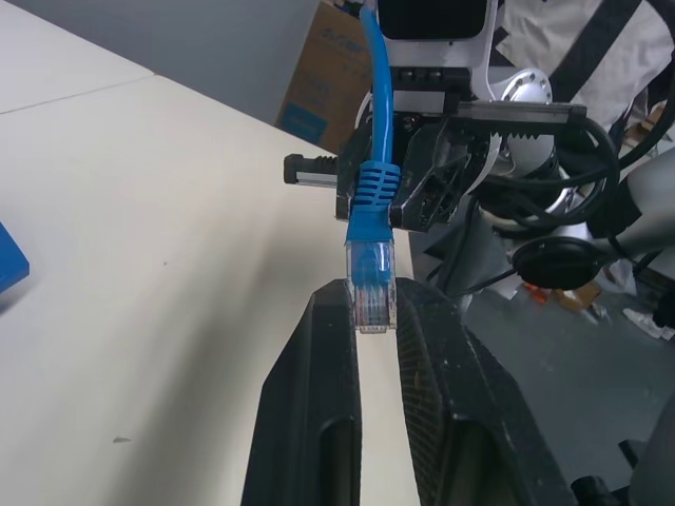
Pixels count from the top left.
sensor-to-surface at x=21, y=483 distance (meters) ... 0.156
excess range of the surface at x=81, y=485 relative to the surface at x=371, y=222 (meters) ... 0.054
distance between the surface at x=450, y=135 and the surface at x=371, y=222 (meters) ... 0.065
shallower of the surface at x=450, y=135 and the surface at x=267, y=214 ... surface at x=450, y=135
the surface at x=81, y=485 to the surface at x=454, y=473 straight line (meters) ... 0.168
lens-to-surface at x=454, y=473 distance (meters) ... 0.062
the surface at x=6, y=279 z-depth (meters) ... 0.204
